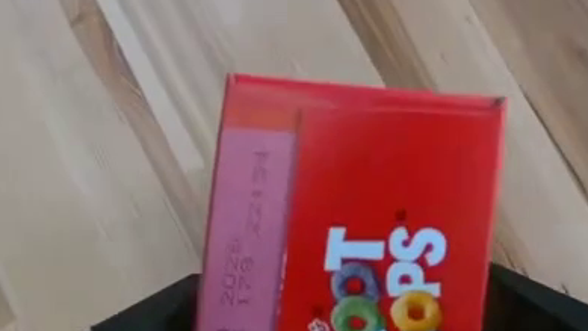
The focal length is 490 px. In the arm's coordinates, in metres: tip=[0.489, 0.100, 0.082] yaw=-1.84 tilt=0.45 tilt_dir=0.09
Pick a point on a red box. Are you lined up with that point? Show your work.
Red box: at (345, 265)
Spot straight below the gripper: (344, 285)
Gap right in the picture ≈ 0.003 m
Gap up in the picture ≈ 0.007 m
Picture right, in the arm's axes = (cos(yaw), sin(yaw)) = (cos(-1.84), sin(-1.84)) = (-0.266, -0.964)
Picture up, in the arm's axes = (-sin(yaw), cos(yaw)) = (0.964, -0.266)
Move = gap right * picture right + gap up * picture up = 0.003 * (-0.266, -0.964) + 0.007 * (0.964, -0.266) = (0.006, -0.005) m
Goal = tip + move = (0.489, 0.100) + (0.006, -0.005) = (0.495, 0.095) m
Distance to move = sqrt(0.006^2 + (-0.005)^2) = 0.008 m
Lined up (within 0.02 m)? 0.008 < 0.02, so yes
